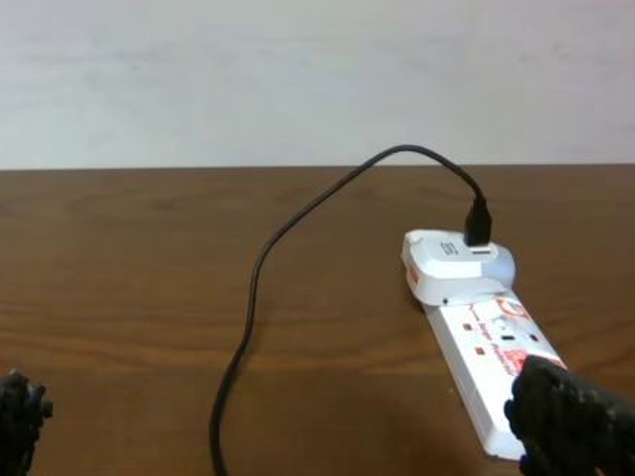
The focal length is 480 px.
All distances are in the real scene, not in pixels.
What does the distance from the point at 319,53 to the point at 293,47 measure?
31mm

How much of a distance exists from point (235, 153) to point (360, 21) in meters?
0.212

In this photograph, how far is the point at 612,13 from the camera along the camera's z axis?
1.834ft

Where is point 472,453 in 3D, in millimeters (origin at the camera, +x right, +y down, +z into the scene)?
(85, 119, 274)

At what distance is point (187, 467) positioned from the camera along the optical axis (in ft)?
0.833

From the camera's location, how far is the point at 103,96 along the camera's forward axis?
21.52 inches

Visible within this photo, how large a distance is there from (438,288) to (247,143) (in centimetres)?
34.5

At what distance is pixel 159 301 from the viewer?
0.371 metres

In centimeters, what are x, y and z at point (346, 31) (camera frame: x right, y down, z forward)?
(3.1, -23.2, 54.3)

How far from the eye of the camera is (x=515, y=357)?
12.01 inches

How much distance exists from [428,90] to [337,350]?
0.375 metres

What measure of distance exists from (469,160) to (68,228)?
1.606 feet

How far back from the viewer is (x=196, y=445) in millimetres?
266

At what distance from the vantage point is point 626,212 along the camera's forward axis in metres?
0.523

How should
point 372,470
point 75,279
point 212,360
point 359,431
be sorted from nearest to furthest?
1. point 372,470
2. point 359,431
3. point 212,360
4. point 75,279

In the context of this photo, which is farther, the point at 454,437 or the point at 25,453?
the point at 454,437

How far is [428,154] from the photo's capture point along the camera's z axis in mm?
591

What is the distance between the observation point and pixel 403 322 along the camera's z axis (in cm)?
36.4

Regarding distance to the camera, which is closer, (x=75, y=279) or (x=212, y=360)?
(x=212, y=360)

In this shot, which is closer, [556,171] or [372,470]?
[372,470]

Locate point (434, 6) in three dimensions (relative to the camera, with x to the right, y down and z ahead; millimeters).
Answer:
(126, -254, 538)

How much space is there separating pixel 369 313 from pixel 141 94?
0.383 metres

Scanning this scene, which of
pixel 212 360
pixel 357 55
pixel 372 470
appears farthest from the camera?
pixel 357 55
